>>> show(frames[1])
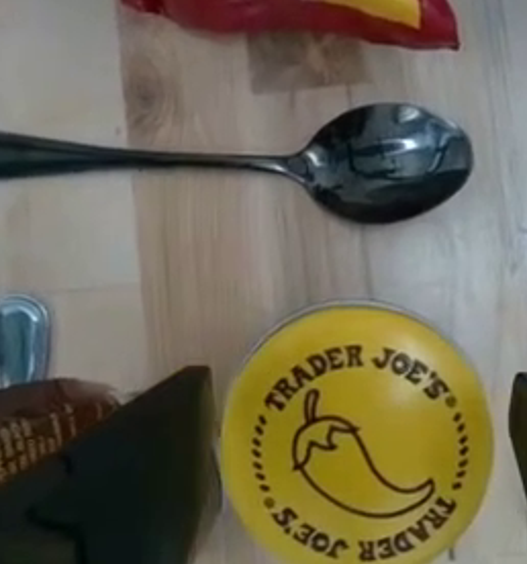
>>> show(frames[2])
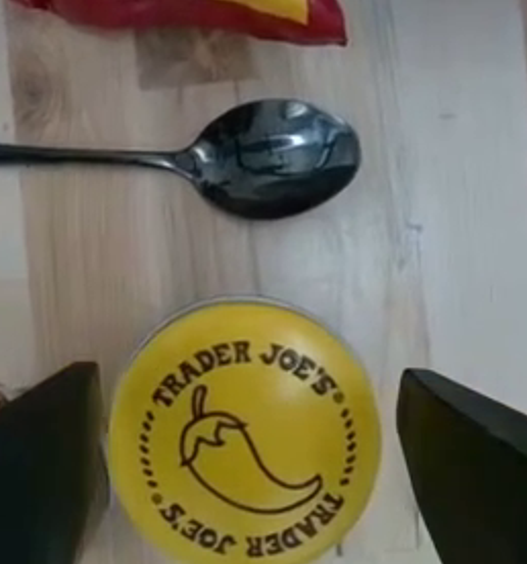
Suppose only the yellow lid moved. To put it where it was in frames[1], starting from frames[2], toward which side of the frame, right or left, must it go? right
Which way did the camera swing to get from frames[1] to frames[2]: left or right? right
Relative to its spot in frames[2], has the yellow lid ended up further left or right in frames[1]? right
